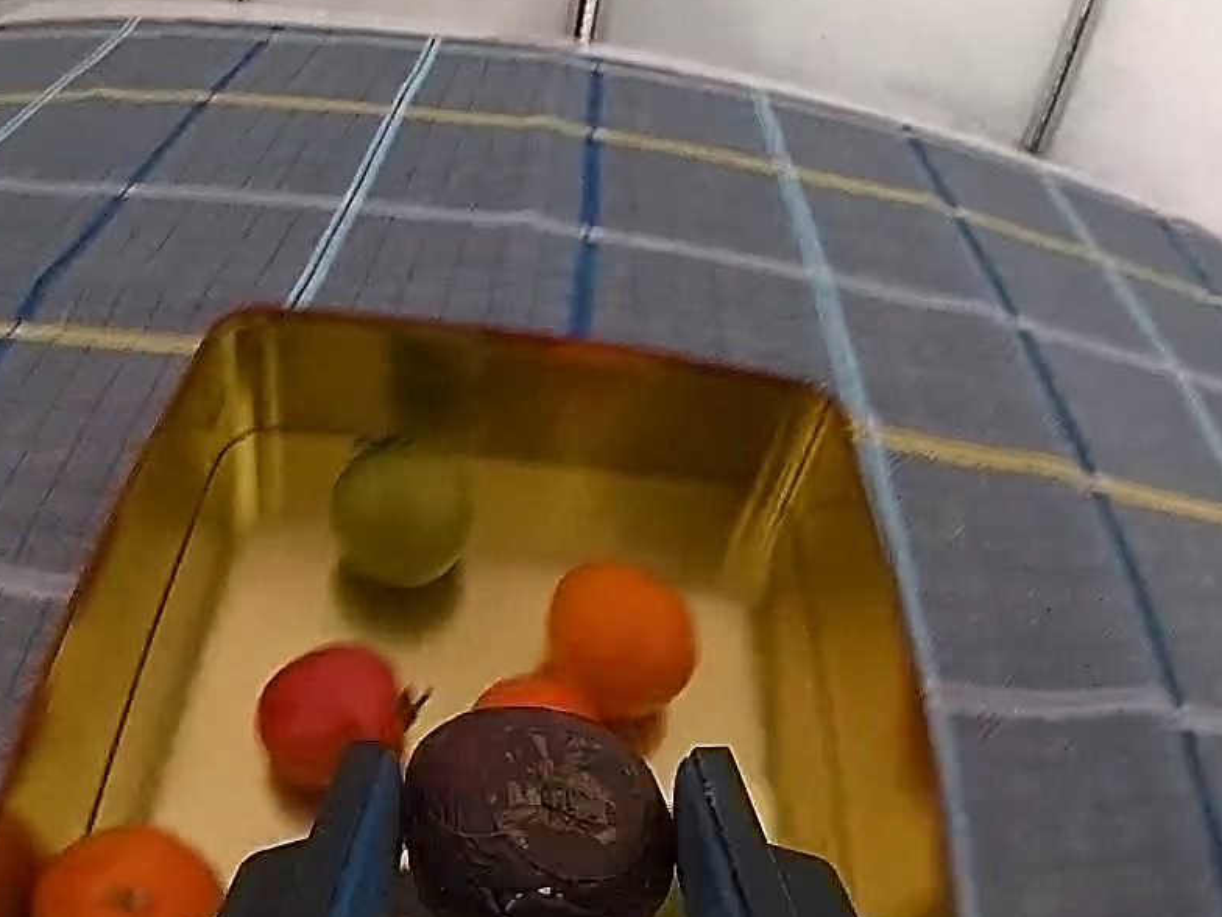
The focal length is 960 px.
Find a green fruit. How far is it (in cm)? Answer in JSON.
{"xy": [399, 520], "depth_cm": 23.7}
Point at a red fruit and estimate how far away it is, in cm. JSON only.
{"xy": [331, 715], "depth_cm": 19.5}
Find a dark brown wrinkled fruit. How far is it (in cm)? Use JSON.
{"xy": [535, 832], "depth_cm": 10.9}
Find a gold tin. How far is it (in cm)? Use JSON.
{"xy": [155, 495], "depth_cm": 21.5}
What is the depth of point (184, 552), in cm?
23.9
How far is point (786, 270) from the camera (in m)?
0.399
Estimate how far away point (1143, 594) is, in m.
0.290
